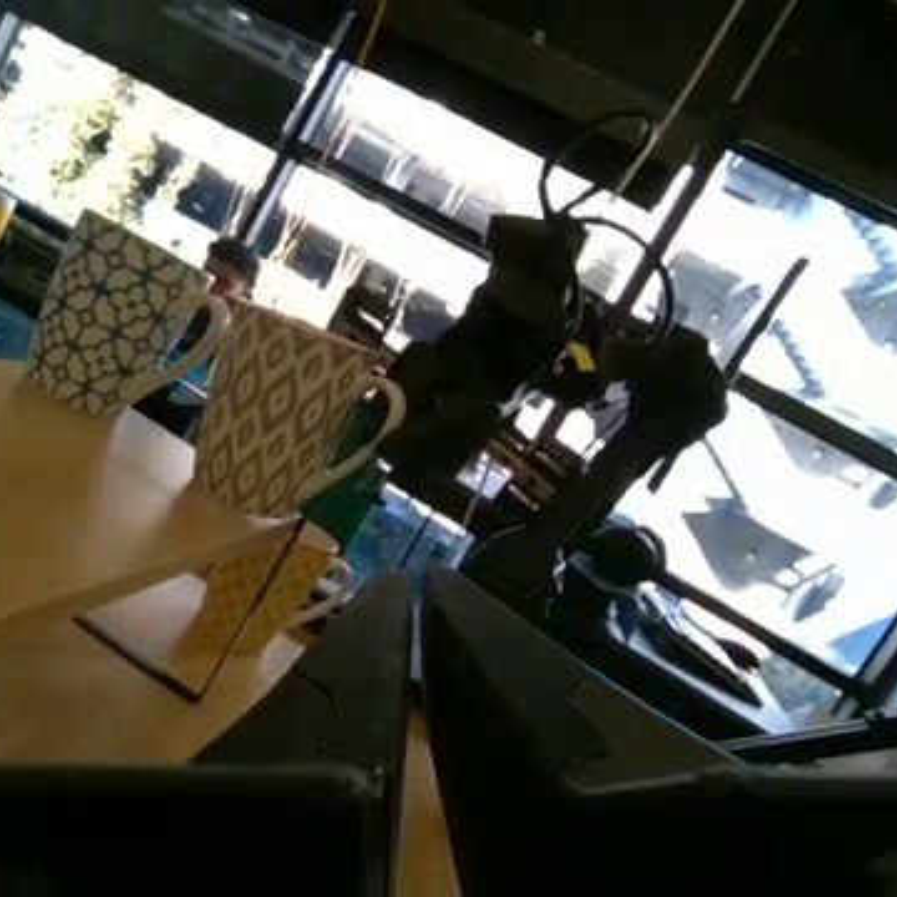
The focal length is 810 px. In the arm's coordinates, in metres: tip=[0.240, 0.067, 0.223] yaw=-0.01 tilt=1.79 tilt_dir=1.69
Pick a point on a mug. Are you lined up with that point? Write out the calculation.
Mug: at (123, 300)
Where the gripper would land if it went straight down: below the image
Offset right in the image ≈ -0.155 m
Offset up in the image ≈ 0.364 m
Image right, in the arm's axes = (cos(yaw), sin(yaw)) = (cos(-0.01), sin(-0.01)) = (1.000, -0.010)
Image up, in the arm's axes = (-sin(yaw), cos(yaw)) = (0.010, 1.000)
Move = offset right × image right + offset up × image up = -0.155 × (1.000, -0.010) + 0.364 × (0.010, 1.000) = (-0.151, 0.366) m
New position = tip + move = (0.240, 0.067) + (-0.151, 0.366) = (0.089, 0.433) m
Distance to move = √((-0.151)² + 0.366²) = 0.396 m
Lined up (within 0.02 m)? 0.396 ≥ 0.02, so no
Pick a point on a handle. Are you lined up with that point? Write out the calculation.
Handle: at (394, 399)
Where the gripper would land if it went straight down: below the image
Offset right in the image ≈ 0.009 m
Offset up in the image ≈ 0.347 m
Image right, in the arm's axes = (cos(yaw), sin(yaw)) = (cos(-0.01), sin(-0.01)) = (1.000, -0.010)
Image up, in the arm's axes = (-sin(yaw), cos(yaw)) = (0.010, 1.000)
Move = offset right × image right + offset up × image up = 0.009 × (1.000, -0.010) + 0.347 × (0.010, 1.000) = (0.012, 0.347) m
New position = tip + move = (0.240, 0.067) + (0.012, 0.347) = (0.252, 0.414) m
Distance to move = √(0.012² + 0.347²) = 0.347 m
Lined up (within 0.02 m)? 0.347 ≥ 0.02, so no
